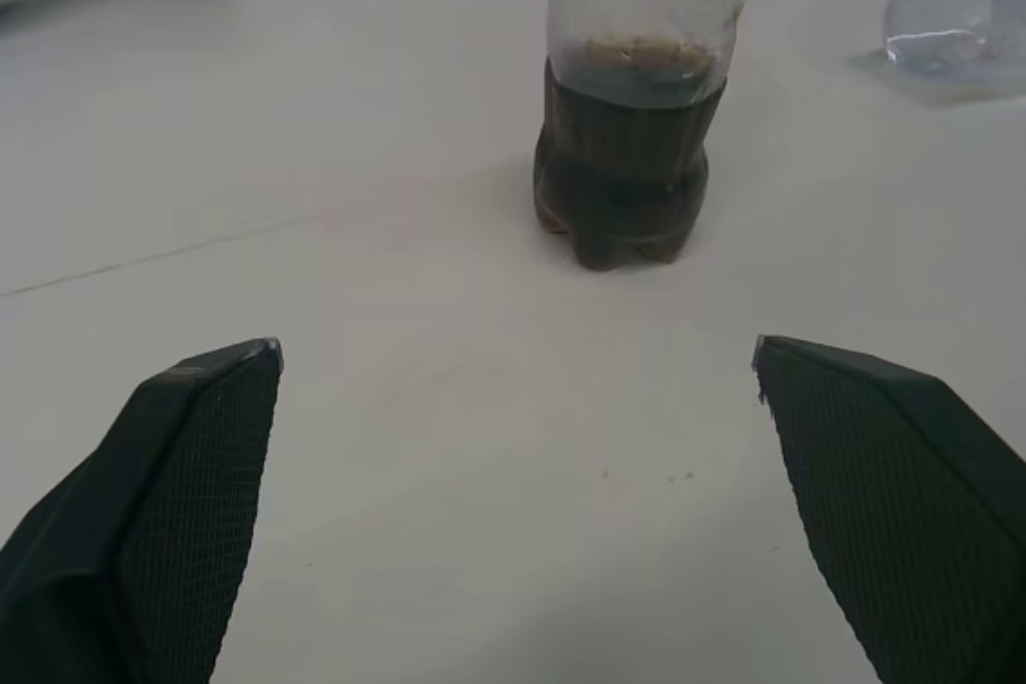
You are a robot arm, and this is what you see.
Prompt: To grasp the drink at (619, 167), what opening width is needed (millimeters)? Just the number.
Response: 59

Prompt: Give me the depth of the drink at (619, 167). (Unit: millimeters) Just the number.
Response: 232

